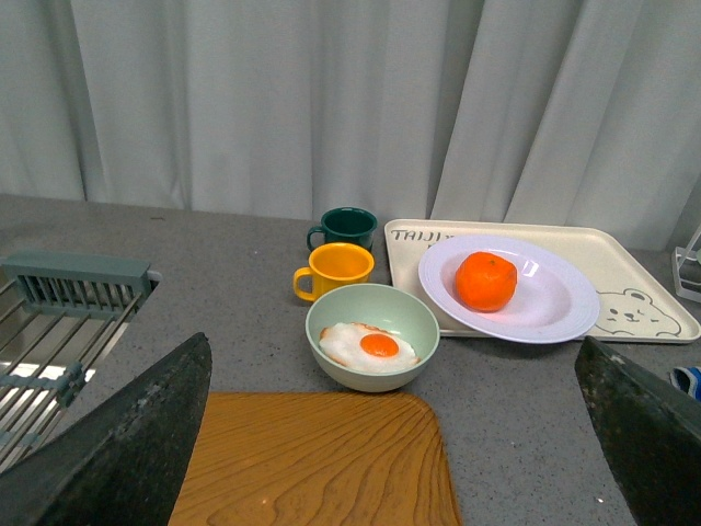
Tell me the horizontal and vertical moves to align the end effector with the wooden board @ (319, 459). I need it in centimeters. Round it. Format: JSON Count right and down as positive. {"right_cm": -4, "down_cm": 25}
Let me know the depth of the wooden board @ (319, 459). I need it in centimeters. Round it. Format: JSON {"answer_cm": 36}
